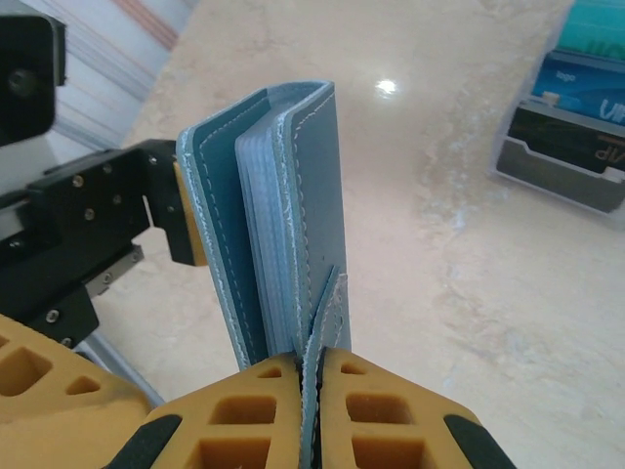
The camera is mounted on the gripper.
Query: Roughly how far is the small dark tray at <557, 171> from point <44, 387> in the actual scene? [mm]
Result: roughly 319 mm
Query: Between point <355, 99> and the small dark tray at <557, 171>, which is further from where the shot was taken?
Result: point <355, 99>
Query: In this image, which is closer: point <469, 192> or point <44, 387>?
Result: point <44, 387>
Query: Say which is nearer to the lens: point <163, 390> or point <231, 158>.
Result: point <231, 158>
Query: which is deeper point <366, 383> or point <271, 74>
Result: point <271, 74>
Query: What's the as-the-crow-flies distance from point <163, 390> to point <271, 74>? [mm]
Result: roughly 407 mm
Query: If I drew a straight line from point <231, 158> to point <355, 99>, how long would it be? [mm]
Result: roughly 371 mm
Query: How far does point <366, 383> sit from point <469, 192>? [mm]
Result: roughly 297 mm
